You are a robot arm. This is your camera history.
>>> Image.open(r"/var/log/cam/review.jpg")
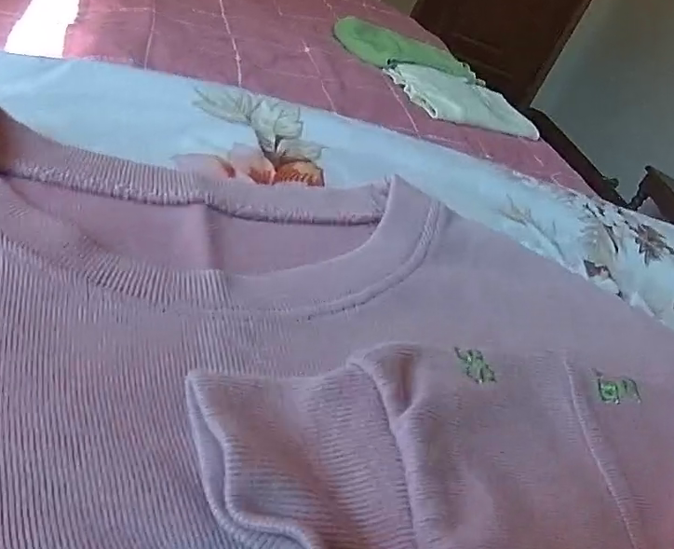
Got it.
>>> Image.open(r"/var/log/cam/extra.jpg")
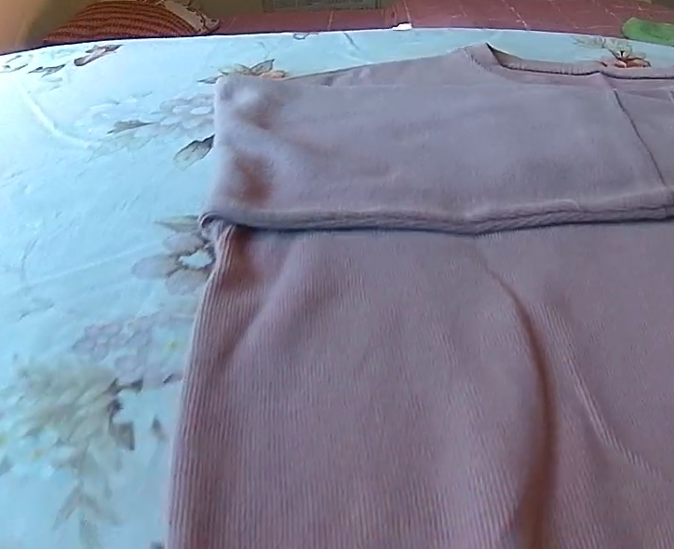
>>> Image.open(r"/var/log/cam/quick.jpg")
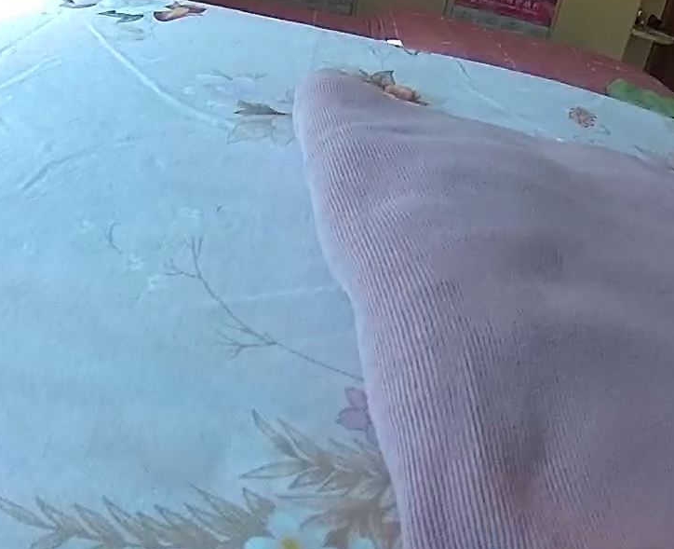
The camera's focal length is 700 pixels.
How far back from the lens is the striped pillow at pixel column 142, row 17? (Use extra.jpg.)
68.3 in

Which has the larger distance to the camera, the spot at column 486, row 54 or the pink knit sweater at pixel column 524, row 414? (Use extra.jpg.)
The spot at column 486, row 54

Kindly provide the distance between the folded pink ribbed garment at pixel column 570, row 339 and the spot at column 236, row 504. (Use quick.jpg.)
4.3 in

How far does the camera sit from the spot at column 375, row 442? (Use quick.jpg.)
7.9 in

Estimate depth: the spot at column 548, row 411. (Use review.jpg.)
7.9 in

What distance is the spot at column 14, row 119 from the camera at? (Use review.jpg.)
9.4 in

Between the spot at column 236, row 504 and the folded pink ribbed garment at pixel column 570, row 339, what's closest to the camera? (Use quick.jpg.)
The spot at column 236, row 504

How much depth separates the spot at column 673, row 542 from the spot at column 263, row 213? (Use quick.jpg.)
5.7 in

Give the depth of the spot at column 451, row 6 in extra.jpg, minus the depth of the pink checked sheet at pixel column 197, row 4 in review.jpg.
19.5 in

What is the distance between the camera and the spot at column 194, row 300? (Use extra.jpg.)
10.6 in

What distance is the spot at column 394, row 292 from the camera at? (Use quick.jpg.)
8.2 in

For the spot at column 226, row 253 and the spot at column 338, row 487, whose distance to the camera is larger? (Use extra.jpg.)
The spot at column 226, row 253

